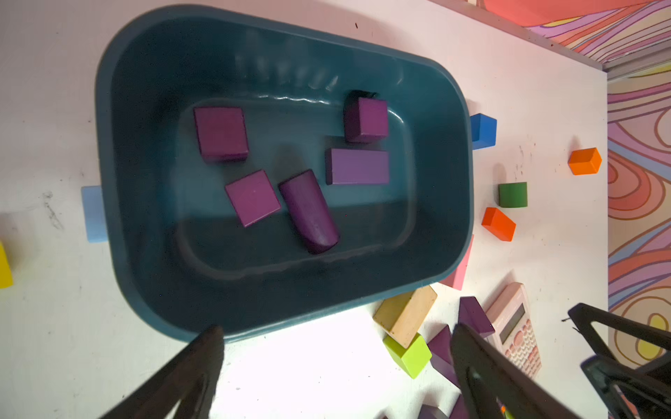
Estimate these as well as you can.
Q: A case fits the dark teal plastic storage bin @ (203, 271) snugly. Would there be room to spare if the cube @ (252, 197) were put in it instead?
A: yes
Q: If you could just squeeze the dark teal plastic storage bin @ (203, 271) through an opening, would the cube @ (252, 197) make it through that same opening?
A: yes
